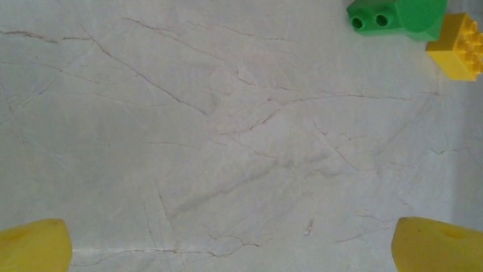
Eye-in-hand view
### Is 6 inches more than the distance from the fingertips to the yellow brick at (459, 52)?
no

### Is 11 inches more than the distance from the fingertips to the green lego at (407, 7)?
yes

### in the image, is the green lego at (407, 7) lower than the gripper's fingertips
no

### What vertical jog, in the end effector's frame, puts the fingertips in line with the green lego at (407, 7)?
1.7 inches up

